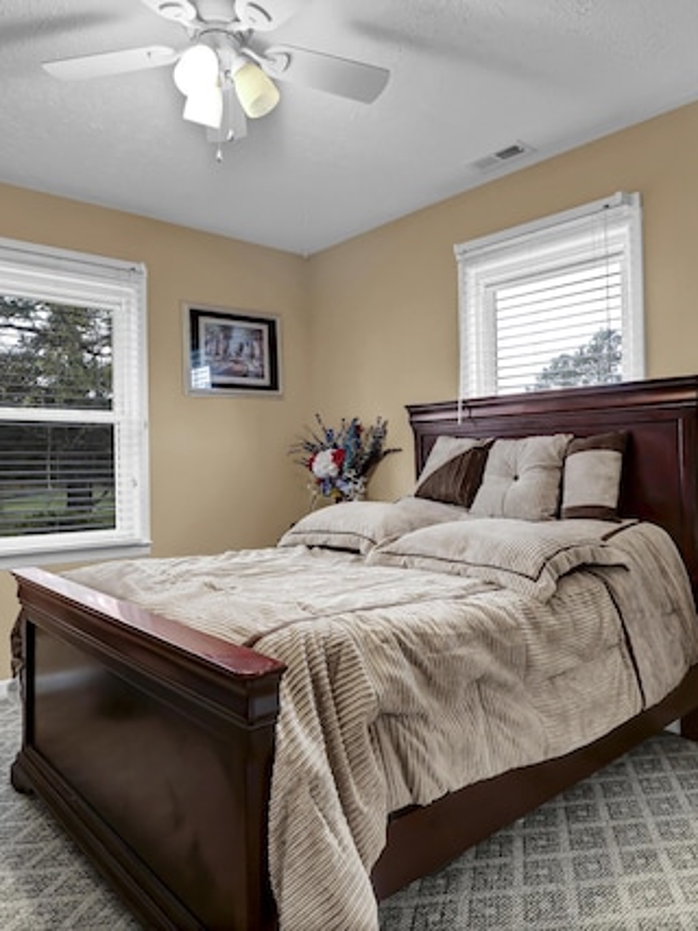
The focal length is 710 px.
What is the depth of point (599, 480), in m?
2.959
